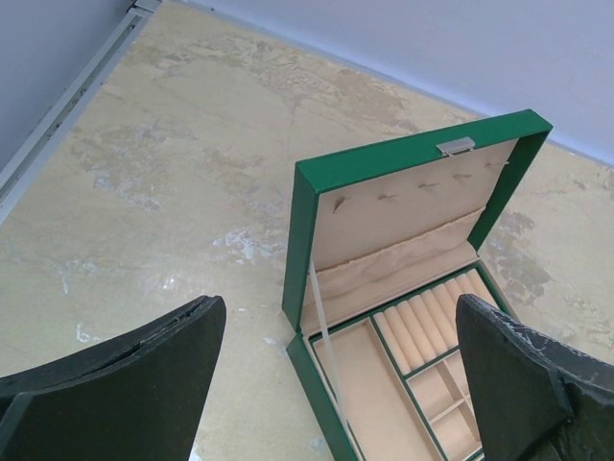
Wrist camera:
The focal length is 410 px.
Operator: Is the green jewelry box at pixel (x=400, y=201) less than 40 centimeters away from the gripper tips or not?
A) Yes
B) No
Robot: A
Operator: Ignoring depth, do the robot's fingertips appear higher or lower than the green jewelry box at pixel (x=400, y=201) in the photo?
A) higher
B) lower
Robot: B
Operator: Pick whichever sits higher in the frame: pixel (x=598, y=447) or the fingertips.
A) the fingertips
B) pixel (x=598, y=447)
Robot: A
